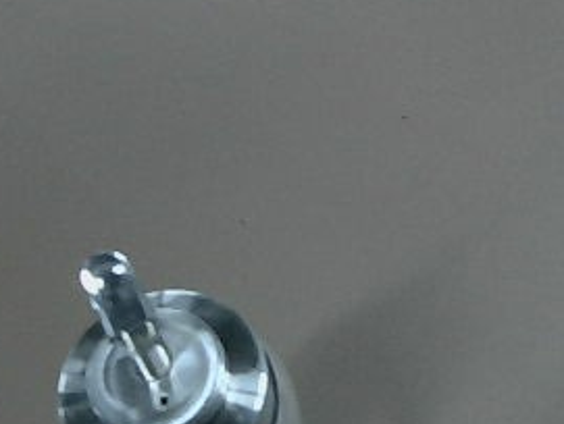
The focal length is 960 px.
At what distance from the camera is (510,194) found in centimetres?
43.6

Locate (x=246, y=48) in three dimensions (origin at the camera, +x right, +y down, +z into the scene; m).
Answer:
(-0.018, -0.085, 0.502)

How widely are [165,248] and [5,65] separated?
150 millimetres

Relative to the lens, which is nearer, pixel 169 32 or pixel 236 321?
pixel 236 321

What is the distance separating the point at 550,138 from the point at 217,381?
27.5 cm

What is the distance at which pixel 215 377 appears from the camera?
0.227m

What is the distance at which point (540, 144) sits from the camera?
0.448 metres

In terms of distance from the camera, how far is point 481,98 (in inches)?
18.36

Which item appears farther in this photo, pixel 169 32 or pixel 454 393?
pixel 169 32

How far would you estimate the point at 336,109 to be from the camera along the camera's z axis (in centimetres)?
47.5

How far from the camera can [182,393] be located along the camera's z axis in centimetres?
22.4

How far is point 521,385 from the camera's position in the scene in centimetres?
38.7

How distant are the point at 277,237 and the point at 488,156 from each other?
10.6 cm

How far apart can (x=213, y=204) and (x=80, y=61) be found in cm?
12.0

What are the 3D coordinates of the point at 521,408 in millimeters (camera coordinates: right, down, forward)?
(97, 80, 383)

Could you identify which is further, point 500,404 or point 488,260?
point 488,260

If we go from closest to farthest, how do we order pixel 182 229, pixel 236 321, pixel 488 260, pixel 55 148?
pixel 236 321, pixel 488 260, pixel 182 229, pixel 55 148

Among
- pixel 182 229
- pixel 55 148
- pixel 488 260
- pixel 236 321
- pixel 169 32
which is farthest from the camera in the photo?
pixel 169 32

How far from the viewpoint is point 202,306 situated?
242mm

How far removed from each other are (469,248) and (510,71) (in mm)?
103

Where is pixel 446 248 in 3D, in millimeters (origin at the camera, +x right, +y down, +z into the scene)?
(73, 16, 426)

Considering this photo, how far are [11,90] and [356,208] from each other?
196 millimetres

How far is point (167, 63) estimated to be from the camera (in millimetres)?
504
